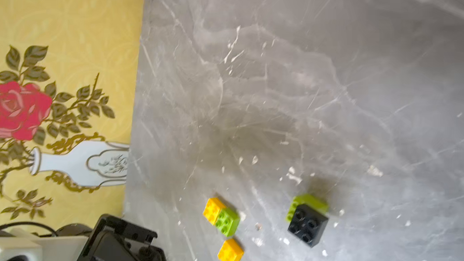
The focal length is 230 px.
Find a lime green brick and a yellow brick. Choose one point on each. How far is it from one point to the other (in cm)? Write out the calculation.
Lime green brick: at (227, 221), depth ~ 36.8 cm
Yellow brick: at (214, 204), depth ~ 39.4 cm
Difference across the image ~ 3.2 cm
Depth difference = 39.4 - 36.8 = 2.6 cm
Distance = sqrt(difference across the image**2 + depth difference**2) = sqrt(3.2**2 + 2.6**2) = 4.1 cm
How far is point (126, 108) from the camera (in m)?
0.680
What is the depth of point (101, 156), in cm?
66.0
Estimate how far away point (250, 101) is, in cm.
37.6
